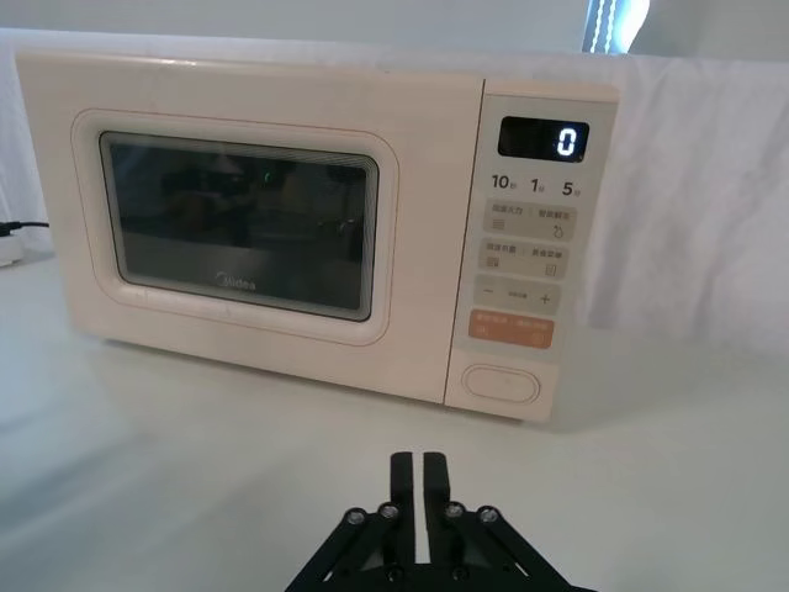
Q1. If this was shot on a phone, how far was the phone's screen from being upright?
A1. 23°

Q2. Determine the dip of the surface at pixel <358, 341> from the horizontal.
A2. 88°

